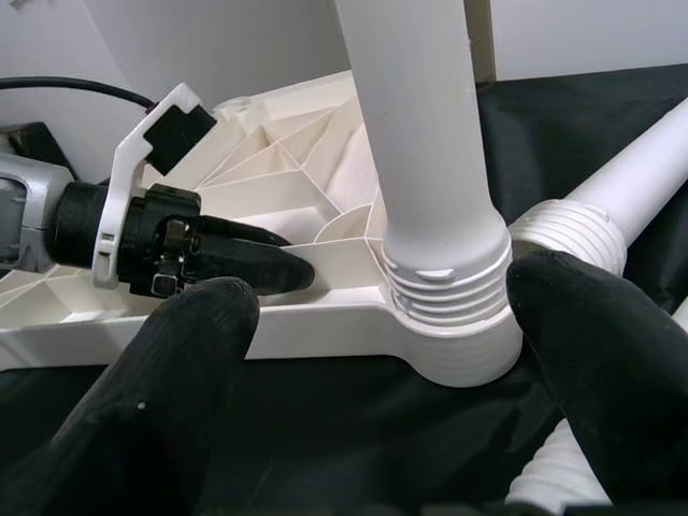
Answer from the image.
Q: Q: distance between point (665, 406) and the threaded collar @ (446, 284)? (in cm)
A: The distance is about 11.2 cm.
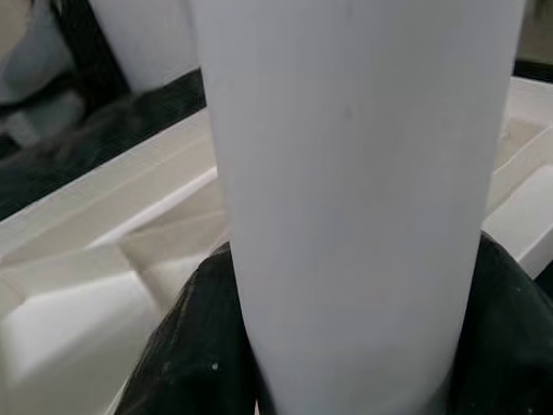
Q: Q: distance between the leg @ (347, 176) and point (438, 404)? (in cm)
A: The distance is about 4.0 cm.
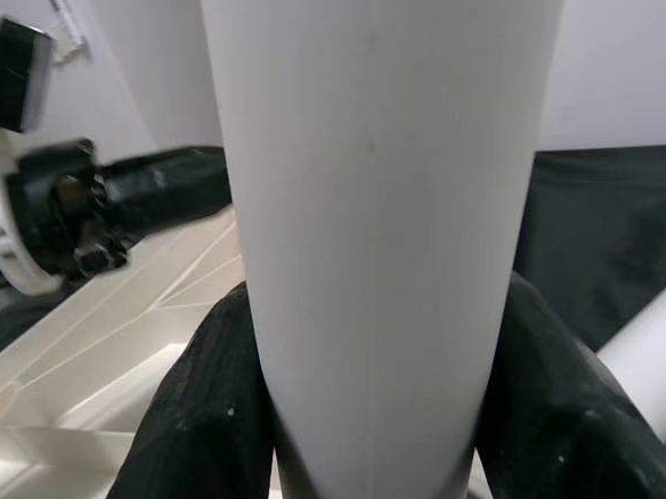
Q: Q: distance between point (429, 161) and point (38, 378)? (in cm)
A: The distance is about 39.2 cm.
